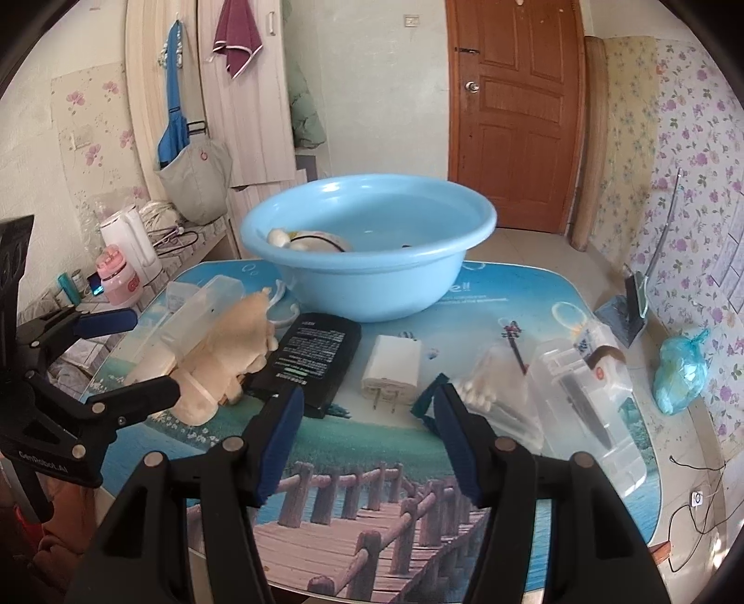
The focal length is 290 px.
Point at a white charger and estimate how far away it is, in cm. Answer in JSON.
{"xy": [391, 374], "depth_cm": 18.8}
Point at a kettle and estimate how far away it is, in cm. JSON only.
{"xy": [130, 231], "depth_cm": 49.3}
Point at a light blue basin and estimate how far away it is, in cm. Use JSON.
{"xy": [383, 279], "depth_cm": 20.7}
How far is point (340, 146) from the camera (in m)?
1.41
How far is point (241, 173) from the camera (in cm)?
87.2
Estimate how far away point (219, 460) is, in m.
0.06
